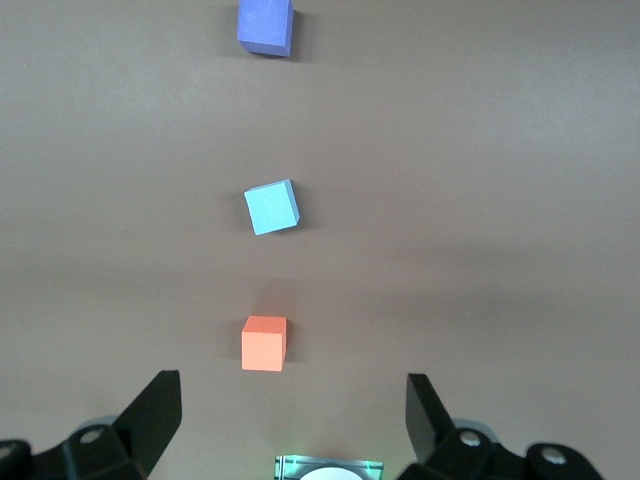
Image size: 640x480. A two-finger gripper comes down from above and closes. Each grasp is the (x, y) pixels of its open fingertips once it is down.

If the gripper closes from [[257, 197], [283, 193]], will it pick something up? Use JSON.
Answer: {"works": false, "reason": "too_narrow"}

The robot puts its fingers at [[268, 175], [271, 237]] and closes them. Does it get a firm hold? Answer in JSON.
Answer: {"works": true}

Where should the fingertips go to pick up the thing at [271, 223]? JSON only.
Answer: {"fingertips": [[246, 212], [300, 199]]}

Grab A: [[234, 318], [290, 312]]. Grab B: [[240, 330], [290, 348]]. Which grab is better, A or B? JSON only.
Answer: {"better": "B", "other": "slips"}

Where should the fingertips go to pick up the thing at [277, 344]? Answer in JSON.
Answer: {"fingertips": [[240, 340], [291, 344]]}

